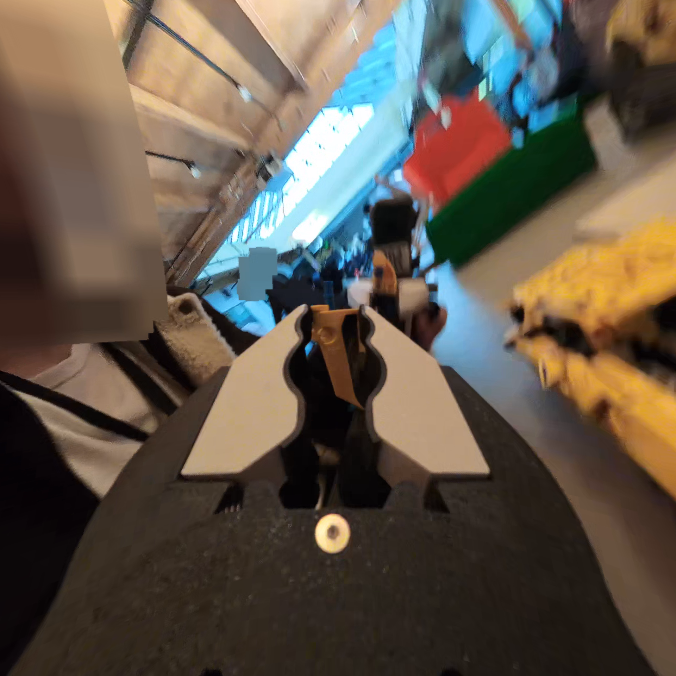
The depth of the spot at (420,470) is 6.4 cm.
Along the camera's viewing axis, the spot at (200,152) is 414.1 cm out.
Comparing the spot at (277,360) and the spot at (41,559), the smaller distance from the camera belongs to the spot at (277,360).
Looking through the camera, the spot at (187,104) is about 339.5 cm away.
